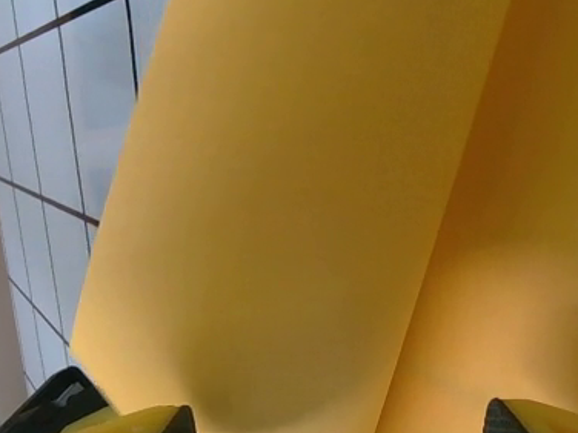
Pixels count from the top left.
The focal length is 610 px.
### What distance is the spot at column 86, row 52 from the camera at?
27.8 cm

### Range to the spot at column 537, row 337?
10.0 cm

### how far the spot at column 448, row 341 from the spot at column 174, row 229
5.7 cm

### Depth to the spot at column 174, row 229, please.
10.6 cm

### camera to the spot at column 481, row 384 distance pls
11.2 cm

### Work out how far the spot at column 28, row 335 is from the camera's viewpoint.
56.9 cm

### What is the true 3D distance from the spot at column 481, row 384 to the spot at column 537, row 337?
1.8 cm

### How far apart are the spot at column 188, row 160 and the spot at column 86, row 52 in real space, point to point?
20.2 cm

